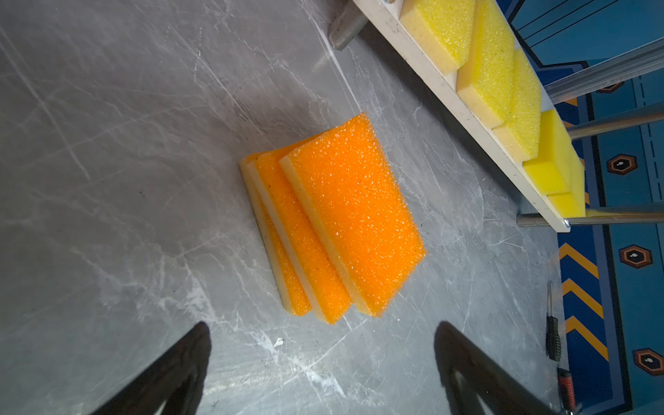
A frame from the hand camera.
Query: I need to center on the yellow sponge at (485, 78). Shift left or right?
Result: right
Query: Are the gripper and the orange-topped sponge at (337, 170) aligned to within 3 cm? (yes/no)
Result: no
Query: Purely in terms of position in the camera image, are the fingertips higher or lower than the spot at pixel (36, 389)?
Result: higher
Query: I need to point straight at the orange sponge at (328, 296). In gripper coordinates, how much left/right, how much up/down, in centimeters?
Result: 0.5 cm right, 3.7 cm down
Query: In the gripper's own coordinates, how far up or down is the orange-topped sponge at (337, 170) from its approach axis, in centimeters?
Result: 3.9 cm up
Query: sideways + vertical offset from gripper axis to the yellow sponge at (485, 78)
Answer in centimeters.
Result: 15.9 cm right, 8.8 cm up
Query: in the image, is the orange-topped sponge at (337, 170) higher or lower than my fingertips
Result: higher
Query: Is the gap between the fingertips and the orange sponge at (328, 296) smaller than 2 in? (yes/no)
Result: no
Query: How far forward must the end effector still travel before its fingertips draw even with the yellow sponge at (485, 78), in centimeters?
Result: 18.6 cm
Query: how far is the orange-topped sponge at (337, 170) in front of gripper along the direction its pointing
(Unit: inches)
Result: 3.1 in
